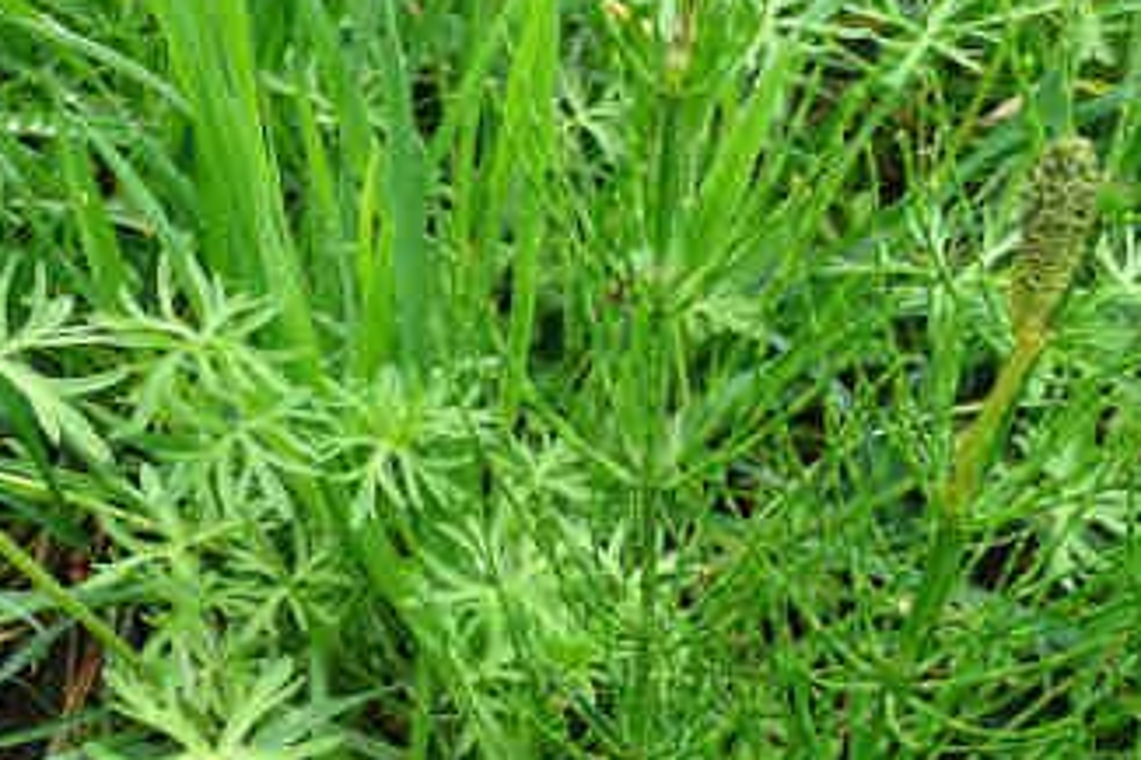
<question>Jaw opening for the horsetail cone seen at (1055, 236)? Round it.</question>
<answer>roughly 0.01 metres</answer>
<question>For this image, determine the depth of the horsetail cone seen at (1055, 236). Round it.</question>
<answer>roughly 0.36 metres</answer>
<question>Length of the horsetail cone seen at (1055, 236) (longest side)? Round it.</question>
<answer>roughly 0.03 metres</answer>
